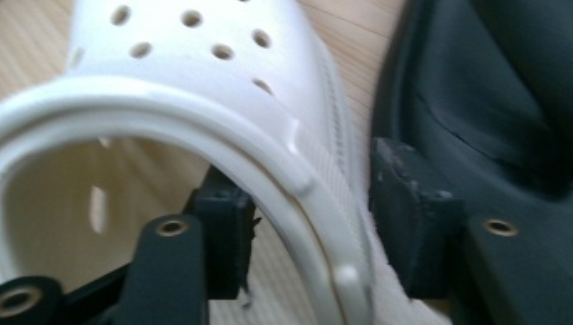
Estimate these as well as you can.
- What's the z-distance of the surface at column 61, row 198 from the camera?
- around 0.105 meters
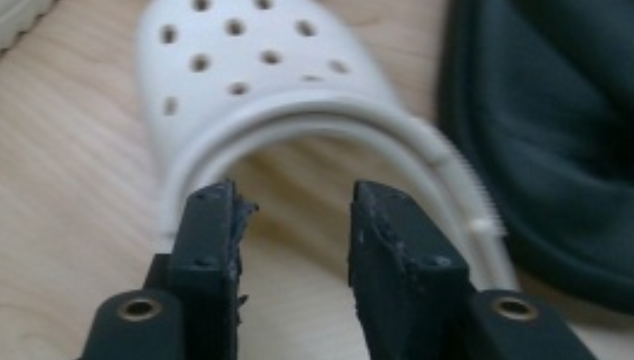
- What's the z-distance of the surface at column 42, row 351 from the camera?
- around 0.205 meters
